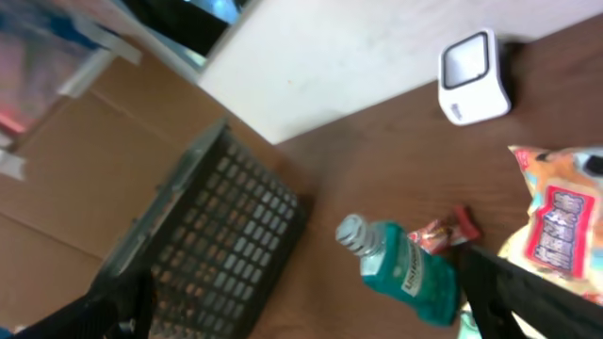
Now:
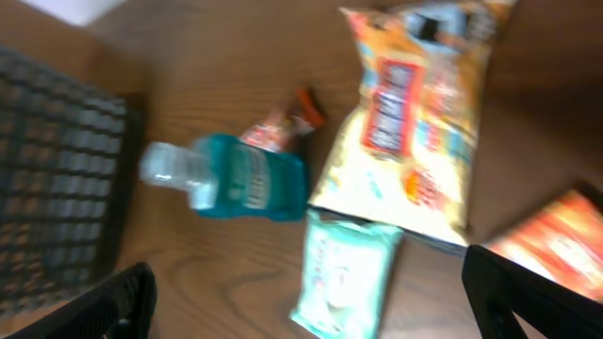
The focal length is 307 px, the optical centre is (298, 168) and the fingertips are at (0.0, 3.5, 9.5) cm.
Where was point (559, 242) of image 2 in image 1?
out of view
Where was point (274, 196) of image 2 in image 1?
[424, 289]
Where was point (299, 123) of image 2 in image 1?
[452, 233]
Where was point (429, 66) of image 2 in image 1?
[598, 196]
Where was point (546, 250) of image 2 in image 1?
out of view
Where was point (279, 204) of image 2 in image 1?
[427, 298]
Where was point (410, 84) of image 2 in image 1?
[578, 211]
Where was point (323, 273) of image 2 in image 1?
out of view
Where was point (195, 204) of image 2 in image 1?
[363, 270]
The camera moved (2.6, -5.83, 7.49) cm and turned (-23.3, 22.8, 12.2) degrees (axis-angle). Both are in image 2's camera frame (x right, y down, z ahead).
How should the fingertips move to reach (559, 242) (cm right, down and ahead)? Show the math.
Match in image 1: out of view, so can't triangulate
Estimated depth ≈ 19.9 cm
Right of the camera ≈ 17.1 cm
Down from the camera ≈ 4.9 cm
From the fingertips = (right, down, depth) − fingertips = (17.1, 4.9, 19.9) − (0.0, 3.5, 9.5) = (17.1, 1.4, 10.4) cm
Between the fingers? no
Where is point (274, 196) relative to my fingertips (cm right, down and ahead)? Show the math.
Match in image 1: (424, 289)
Lens distortion: small
Corrected for the turn = (424, 289) rotated by (23.3, -22.8, -12.2) degrees = (299, 141)
Shift in y = 141 − 196 = -55 px
Pixels from centre = 141 − 168 = -27 px
Depth = (focal length × move down − pixels from centre × move ahead) ÷ shift = (307 × (-5.83) − (-27) × 7.49) ÷ (-55) = (-1789.81 − (-202.23)) ÷ (-55) = -1587.58 ÷ (-55) = 28.9 cm
Right of the camera = (x − centre x) × depth ÷ focal length = (274 − 298) × 28.9 ÷ 307 = -2.3 cm
Down from the camera = (y − centre y) × depth ÷ focal length = (196 − 168) × 28.9 ÷ 307 = 2.6 cm
From the fingertips = (right, down, depth) − fingertips = (-2.3, 2.6, 28.9) − (0.0, 3.5, 9.5) = (-2.3, -0.9, 19.4) cm
Between the fingers? no
